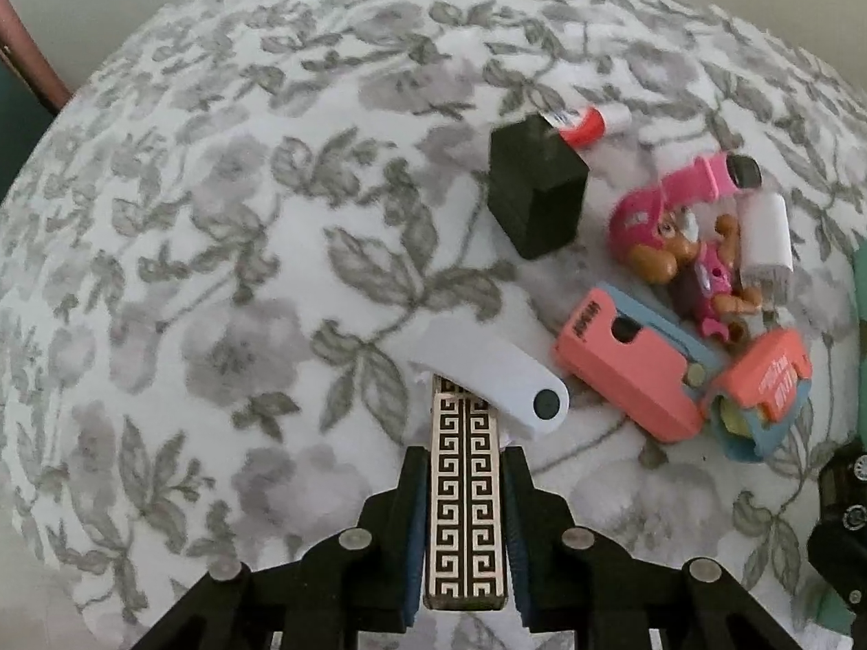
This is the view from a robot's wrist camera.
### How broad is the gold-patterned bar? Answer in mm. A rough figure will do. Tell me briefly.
Around 17 millimetres, I'd say.

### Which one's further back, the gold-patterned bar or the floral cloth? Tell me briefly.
The floral cloth, I'd say.

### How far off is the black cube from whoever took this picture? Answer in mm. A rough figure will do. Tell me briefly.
The black cube sits about 149 millimetres away.

